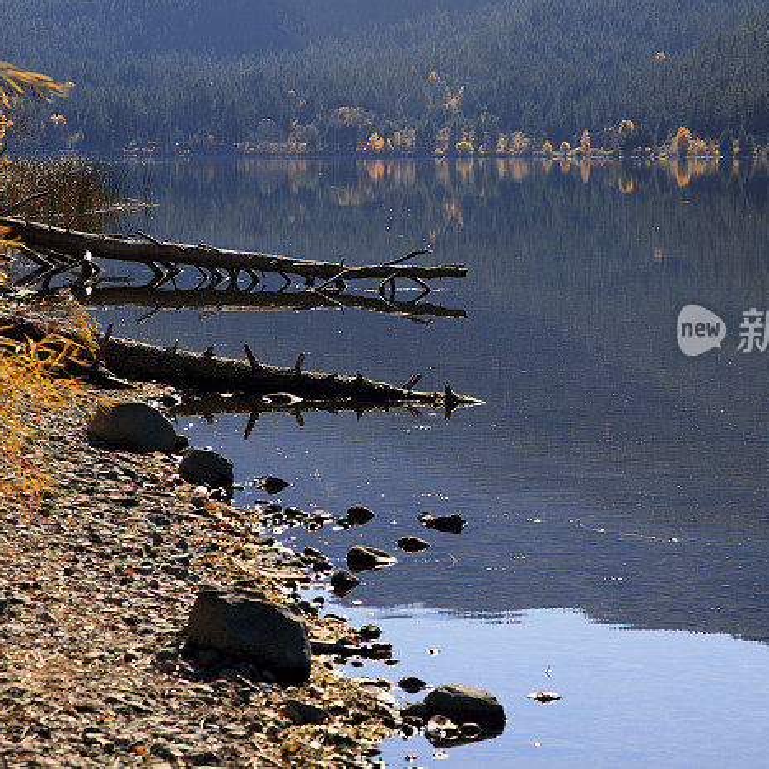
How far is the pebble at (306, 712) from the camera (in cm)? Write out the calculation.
Edges: (283, 708), (327, 720)
Actual span ≈ 39.4 cm
Span in the image = sqrt((327 - 283)^2 + (720 - 708)^2) = 46 px
Focal length ≈ 1240 px
Depth = focal length * actual span / span in the image = 1240 * 39.4 / 46 = 1062.1 cm
